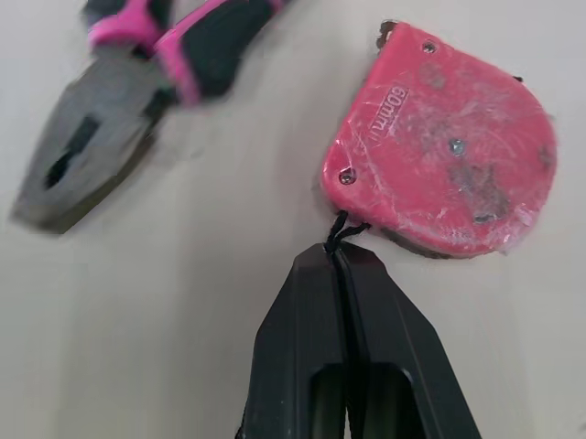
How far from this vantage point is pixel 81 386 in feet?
0.309

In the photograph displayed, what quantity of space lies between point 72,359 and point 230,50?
0.327ft

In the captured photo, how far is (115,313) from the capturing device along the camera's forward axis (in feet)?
0.325

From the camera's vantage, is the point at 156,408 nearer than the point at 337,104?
Yes

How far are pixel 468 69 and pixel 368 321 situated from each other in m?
0.083

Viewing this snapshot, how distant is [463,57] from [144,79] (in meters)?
0.095

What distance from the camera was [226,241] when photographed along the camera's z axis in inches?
4.15

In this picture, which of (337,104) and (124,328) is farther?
(337,104)

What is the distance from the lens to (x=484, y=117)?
0.333 ft

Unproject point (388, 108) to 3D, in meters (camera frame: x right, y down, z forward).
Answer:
(0.026, -0.031, 0.099)

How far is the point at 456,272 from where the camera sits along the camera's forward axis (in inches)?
4.20

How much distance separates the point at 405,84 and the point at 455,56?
0.064 ft

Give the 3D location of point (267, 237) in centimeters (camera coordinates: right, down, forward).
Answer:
(-0.8, 0.5, 10.6)

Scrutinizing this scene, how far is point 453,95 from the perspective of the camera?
0.102 m

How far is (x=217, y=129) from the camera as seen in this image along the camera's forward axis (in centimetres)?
11.5

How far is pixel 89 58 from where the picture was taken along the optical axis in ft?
0.400

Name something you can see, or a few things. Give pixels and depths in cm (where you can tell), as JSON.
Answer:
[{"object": "thin black cord", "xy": [337, 230]}, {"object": "pink-handled pliers", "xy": [120, 101], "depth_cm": 10.2}, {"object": "red tape measure", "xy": [449, 145], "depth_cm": 9.9}]

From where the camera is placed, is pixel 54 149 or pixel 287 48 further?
pixel 287 48
